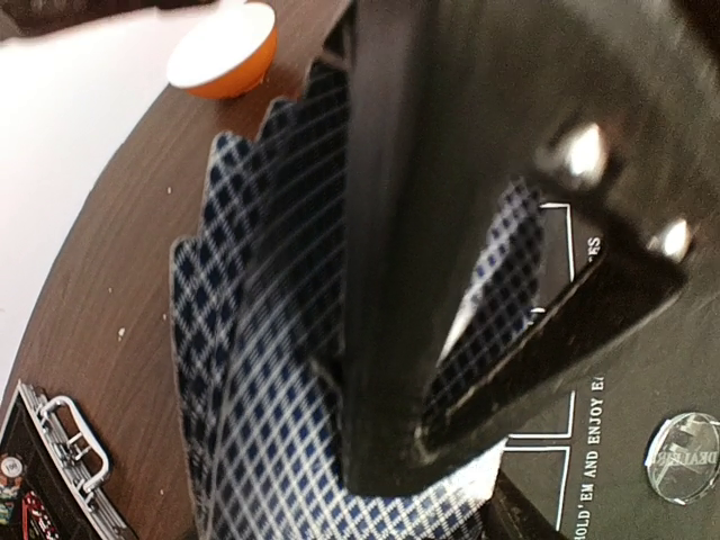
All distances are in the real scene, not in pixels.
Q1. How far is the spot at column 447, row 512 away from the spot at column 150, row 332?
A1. About 291mm apart.

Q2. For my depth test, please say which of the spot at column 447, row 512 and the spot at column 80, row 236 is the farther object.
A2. It's the spot at column 80, row 236.

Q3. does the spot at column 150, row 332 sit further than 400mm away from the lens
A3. No

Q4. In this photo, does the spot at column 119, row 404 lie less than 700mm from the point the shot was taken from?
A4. Yes

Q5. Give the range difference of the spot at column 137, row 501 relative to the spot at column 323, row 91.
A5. The spot at column 137, row 501 is 165mm farther back.

